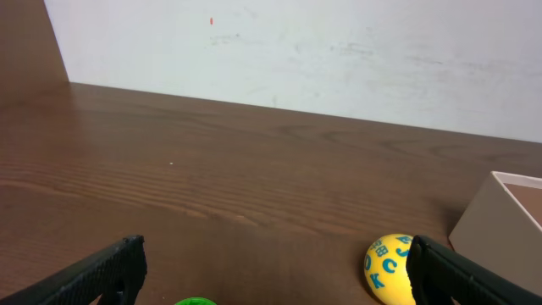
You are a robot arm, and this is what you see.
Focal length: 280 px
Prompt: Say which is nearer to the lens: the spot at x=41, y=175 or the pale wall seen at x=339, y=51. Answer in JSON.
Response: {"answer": "spot at x=41, y=175"}

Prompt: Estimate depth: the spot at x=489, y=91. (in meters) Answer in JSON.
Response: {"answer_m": 0.54}

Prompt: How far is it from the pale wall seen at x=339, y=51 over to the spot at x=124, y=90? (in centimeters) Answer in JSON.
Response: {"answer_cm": 48}

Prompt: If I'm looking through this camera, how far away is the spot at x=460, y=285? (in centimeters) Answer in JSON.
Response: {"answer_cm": 7}

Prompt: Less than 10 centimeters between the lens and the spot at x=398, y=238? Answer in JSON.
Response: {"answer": false}

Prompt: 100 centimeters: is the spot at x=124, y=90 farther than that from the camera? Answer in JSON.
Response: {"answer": false}

